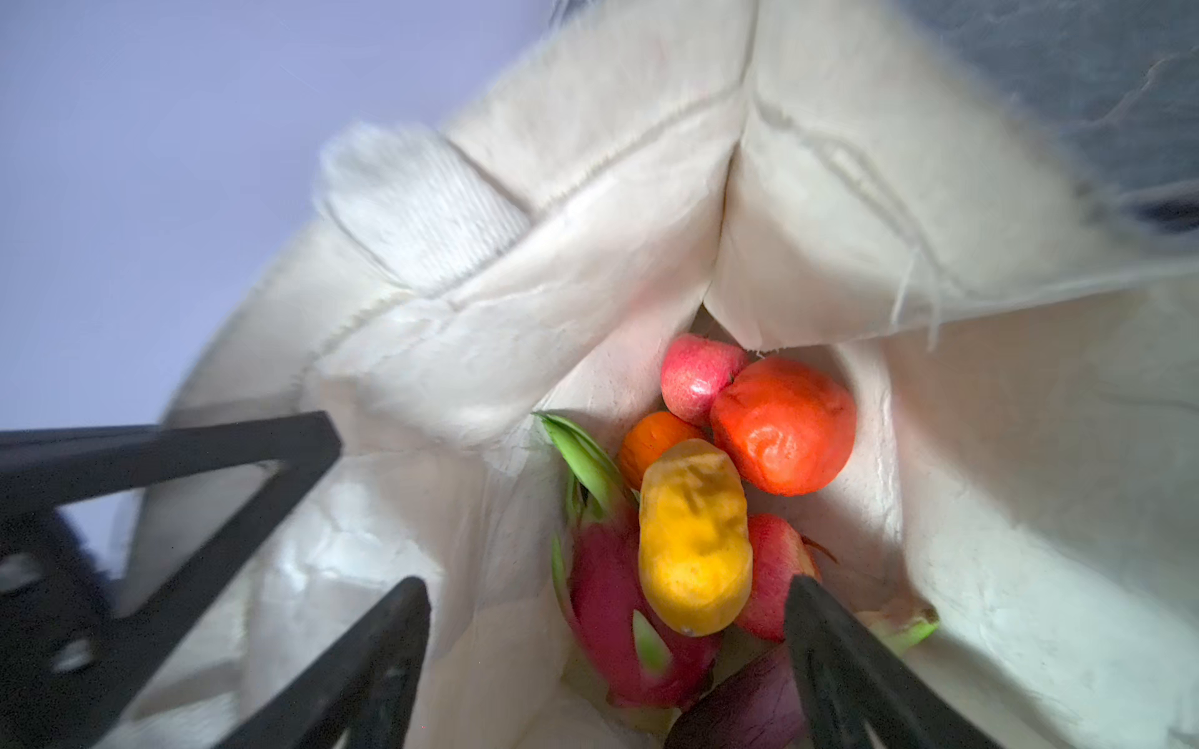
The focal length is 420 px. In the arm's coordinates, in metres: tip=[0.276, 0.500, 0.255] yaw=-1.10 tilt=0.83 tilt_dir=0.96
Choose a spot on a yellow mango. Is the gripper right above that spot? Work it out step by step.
Yellow mango: pixel (694, 538)
Spot straight below the gripper: (713, 535)
Offset right in the image ≈ -0.008 m
Offset up in the image ≈ -0.002 m
Image right, in the arm's axes = (cos(yaw), sin(yaw)) = (cos(-1.10), sin(-1.10)) = (0.454, -0.891)
Image up, in the arm's axes = (-sin(yaw), cos(yaw)) = (0.891, 0.454)
Move = offset right · image right + offset up · image up = -0.008 · (0.454, -0.891) + (-0.002) · (0.891, 0.454) = (-0.005, 0.006) m
New position = tip + move = (0.276, 0.500) + (-0.005, 0.006) = (0.271, 0.506) m
Length of the move = √((-0.005)² + 0.006²) = 0.008 m
Lined up (within 0.02 m)? 0.008 < 0.02, so yes
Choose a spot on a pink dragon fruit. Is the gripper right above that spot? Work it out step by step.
Pink dragon fruit: pixel (609, 623)
Spot straight below the gripper: (713, 535)
Offset right in the image ≈ -0.068 m
Offset up in the image ≈ -0.052 m
Image right, in the arm's axes = (cos(yaw), sin(yaw)) = (cos(-1.10), sin(-1.10)) = (0.454, -0.891)
Image up, in the arm's axes = (-sin(yaw), cos(yaw)) = (0.891, 0.454)
Move = offset right · image right + offset up · image up = -0.068 · (0.454, -0.891) + (-0.052) · (0.891, 0.454) = (-0.077, 0.037) m
New position = tip + move = (0.276, 0.500) + (-0.077, 0.037) = (0.199, 0.537) m
Length of the move = √((-0.077)² + 0.037²) = 0.085 m
Lined up (within 0.02 m)? 0.085 ≥ 0.02, so no
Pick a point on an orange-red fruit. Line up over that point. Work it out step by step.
Orange-red fruit: pixel (781, 425)
Spot straight below the gripper: (713, 535)
Offset right in the image ≈ 0.032 m
Offset up in the image ≈ 0.047 m
Image right, in the arm's axes = (cos(yaw), sin(yaw)) = (cos(-1.10), sin(-1.10)) = (0.454, -0.891)
Image up, in the arm's axes = (-sin(yaw), cos(yaw)) = (0.891, 0.454)
Move = offset right · image right + offset up · image up = 0.032 · (0.454, -0.891) + 0.047 · (0.891, 0.454) = (0.056, -0.007) m
New position = tip + move = (0.276, 0.500) + (0.056, -0.007) = (0.332, 0.493) m
Length of the move = √(0.056² + (-0.007)²) = 0.056 m
Lined up before the move (within 0.02 m)? 0.056 ≥ 0.02, so no
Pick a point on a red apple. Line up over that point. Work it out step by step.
Red apple: pixel (697, 379)
Spot straight below the gripper: (713, 535)
Offset right in the image ≈ -0.013 m
Offset up in the image ≈ 0.075 m
Image right, in the arm's axes = (cos(yaw), sin(yaw)) = (cos(-1.10), sin(-1.10)) = (0.454, -0.891)
Image up, in the arm's axes = (-sin(yaw), cos(yaw)) = (0.891, 0.454)
Move = offset right · image right + offset up · image up = -0.013 · (0.454, -0.891) + 0.075 · (0.891, 0.454) = (0.061, 0.046) m
New position = tip + move = (0.276, 0.500) + (0.061, 0.046) = (0.337, 0.546) m
Length of the move = √(0.061² + 0.046²) = 0.076 m
Lined up before the move (within 0.02 m)? 0.076 ≥ 0.02, so no
